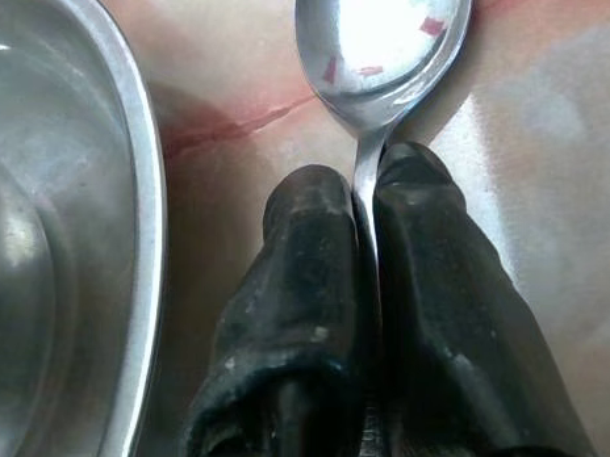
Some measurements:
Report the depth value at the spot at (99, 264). 12.3 cm.
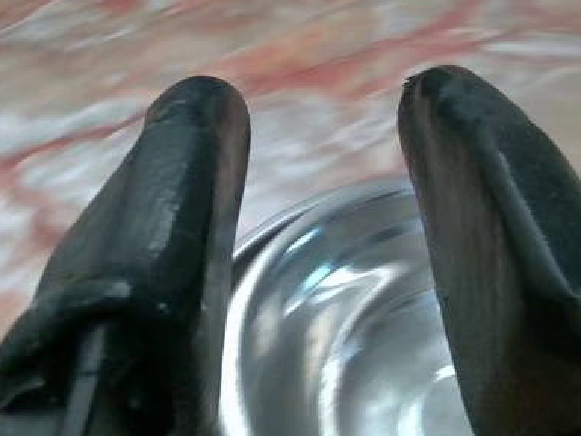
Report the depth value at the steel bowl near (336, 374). 18.8 cm.
